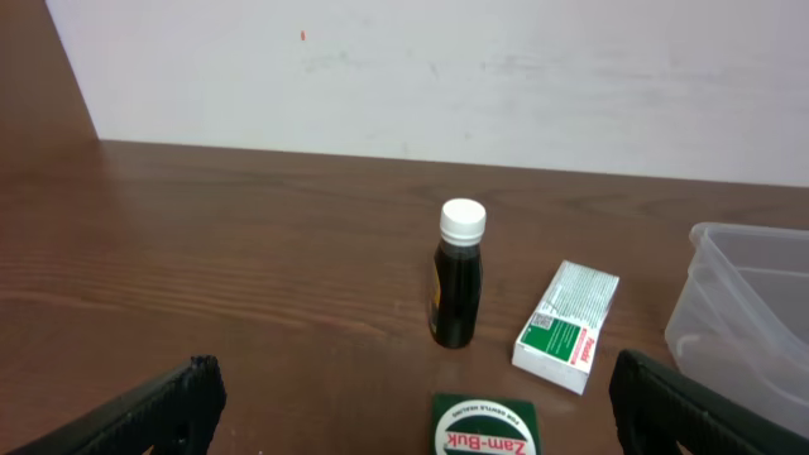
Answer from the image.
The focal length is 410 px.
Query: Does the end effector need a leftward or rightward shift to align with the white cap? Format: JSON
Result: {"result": "right"}
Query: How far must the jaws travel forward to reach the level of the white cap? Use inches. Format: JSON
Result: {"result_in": 6.9}
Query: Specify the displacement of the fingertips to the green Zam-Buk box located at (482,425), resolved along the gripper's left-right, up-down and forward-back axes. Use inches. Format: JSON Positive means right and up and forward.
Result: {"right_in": 1.7, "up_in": -5.3, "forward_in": 3.6}
